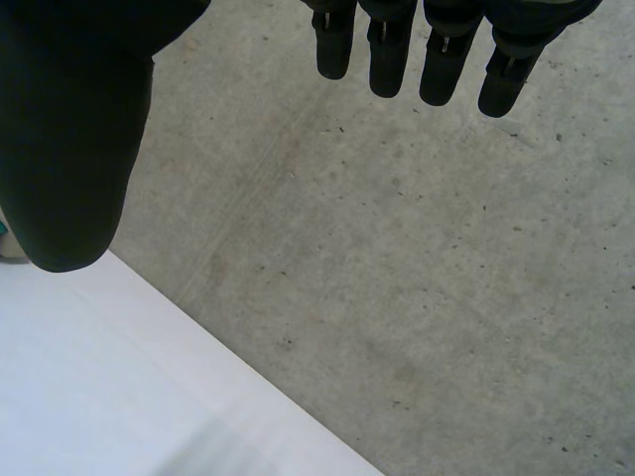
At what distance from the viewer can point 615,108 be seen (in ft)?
1.898

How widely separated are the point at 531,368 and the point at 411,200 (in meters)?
0.316

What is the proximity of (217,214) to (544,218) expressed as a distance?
0.537 meters

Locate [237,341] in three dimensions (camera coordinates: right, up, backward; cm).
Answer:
(-13.5, -18.9, -69.1)

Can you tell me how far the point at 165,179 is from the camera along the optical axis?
726mm

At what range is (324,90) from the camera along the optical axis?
0.668m

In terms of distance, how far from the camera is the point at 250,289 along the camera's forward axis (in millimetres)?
688

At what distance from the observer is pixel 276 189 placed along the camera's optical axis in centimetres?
68.2

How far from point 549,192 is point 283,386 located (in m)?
0.531

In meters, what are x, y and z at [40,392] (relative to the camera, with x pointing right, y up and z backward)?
(-0.263, -0.152, -0.372)

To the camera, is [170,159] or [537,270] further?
[170,159]

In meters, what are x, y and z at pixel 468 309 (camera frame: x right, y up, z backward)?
(0.244, -0.119, -0.614)

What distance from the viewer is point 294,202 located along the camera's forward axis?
0.675 m

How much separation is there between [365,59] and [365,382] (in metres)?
0.538

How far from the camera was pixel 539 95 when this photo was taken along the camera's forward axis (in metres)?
0.600

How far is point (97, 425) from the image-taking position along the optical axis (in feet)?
1.239

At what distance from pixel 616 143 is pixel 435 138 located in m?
0.262

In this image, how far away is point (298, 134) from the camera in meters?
0.676

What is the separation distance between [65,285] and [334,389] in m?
0.443
